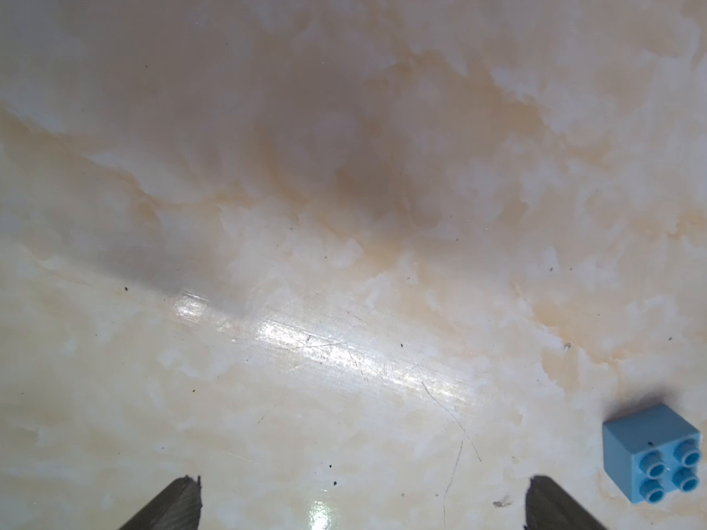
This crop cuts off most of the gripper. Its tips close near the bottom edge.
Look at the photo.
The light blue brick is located 14.9 centimeters from the end effector's fingertips.
